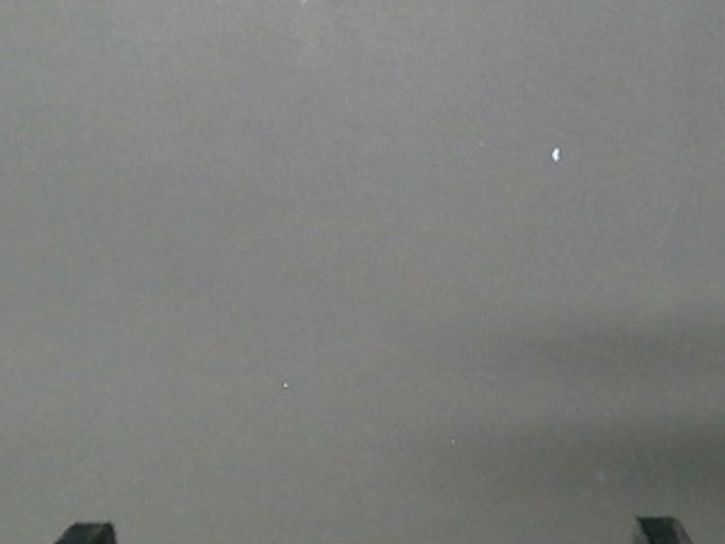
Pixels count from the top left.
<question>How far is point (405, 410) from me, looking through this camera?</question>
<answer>About 0.550 metres</answer>
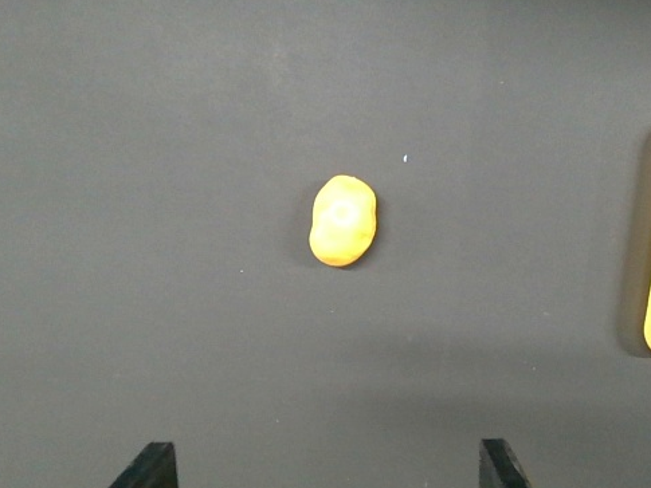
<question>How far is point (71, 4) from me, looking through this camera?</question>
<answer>About 0.576 metres</answer>
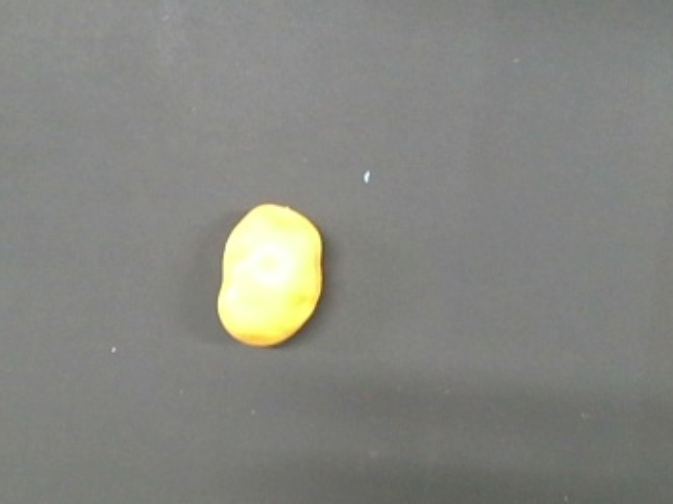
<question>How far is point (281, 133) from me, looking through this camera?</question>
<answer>About 0.510 metres</answer>
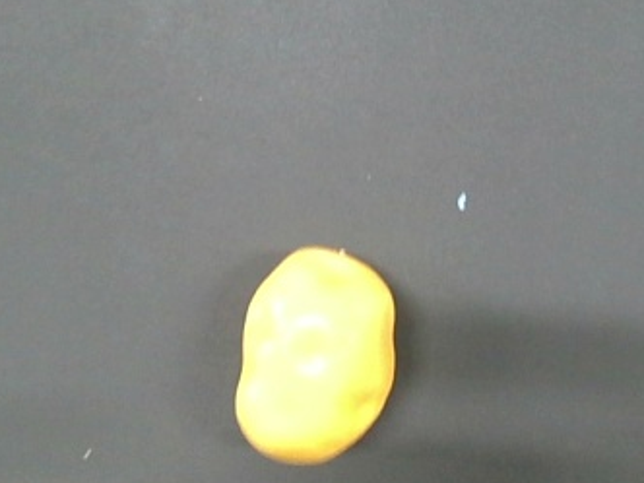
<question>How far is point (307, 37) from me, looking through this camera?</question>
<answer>About 0.341 metres</answer>
